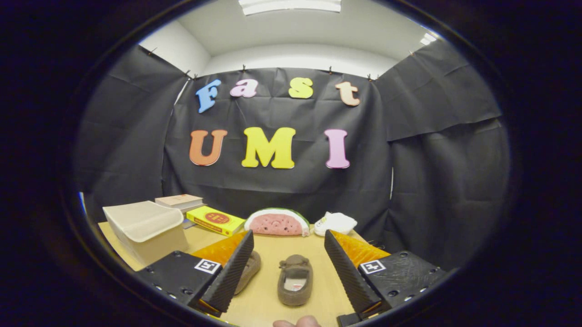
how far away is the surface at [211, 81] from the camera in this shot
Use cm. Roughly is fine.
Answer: 99
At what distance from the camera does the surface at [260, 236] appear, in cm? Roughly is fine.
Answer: 56
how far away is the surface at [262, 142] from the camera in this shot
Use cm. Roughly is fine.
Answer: 97
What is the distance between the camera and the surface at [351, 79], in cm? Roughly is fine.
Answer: 102
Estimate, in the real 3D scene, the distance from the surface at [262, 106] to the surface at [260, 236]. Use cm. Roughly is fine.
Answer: 97
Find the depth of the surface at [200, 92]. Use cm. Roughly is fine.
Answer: 97
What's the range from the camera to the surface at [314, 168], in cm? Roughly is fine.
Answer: 94
